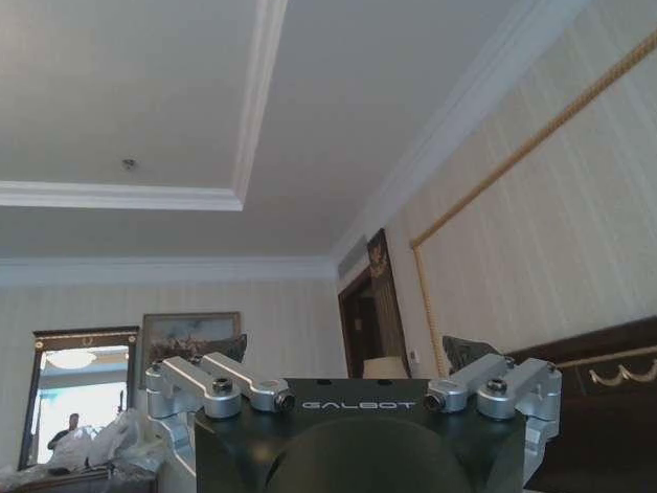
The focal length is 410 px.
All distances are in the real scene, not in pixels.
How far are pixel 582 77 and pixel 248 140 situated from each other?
166.0 cm

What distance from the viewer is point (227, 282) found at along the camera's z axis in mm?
3801

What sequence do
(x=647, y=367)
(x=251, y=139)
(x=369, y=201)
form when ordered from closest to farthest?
(x=647, y=367) → (x=251, y=139) → (x=369, y=201)

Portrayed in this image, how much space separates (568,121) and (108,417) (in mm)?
3477

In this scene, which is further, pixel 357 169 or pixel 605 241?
pixel 357 169

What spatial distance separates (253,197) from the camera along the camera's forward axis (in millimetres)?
2889

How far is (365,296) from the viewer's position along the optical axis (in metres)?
3.796

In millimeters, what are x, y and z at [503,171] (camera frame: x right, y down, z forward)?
(791, -341, 1856)

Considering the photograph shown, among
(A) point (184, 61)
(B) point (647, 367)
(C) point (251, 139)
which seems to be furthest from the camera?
(C) point (251, 139)

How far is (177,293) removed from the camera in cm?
362.8

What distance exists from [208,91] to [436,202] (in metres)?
1.383

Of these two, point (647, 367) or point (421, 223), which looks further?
point (421, 223)

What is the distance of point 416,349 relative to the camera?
2.583 metres

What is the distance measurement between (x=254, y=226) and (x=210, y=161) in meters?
0.798

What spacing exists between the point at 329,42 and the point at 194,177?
1426 mm

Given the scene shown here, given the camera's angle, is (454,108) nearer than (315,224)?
Yes

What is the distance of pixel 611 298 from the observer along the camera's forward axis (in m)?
1.358

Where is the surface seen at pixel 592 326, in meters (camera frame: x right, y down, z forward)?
(0.920, 0.277, 1.424)

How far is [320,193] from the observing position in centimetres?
295.3

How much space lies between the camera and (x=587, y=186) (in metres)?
1.448

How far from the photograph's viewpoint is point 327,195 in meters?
3.001

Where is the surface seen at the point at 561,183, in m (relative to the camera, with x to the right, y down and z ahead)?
(0.883, -0.239, 1.555)

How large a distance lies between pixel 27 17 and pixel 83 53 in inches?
8.51
